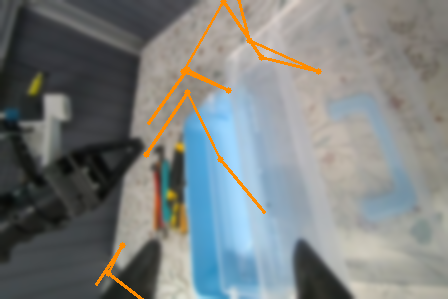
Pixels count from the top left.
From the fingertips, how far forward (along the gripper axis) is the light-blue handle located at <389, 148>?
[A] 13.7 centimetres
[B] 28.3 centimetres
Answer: A
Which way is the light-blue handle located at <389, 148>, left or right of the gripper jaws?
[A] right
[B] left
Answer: A
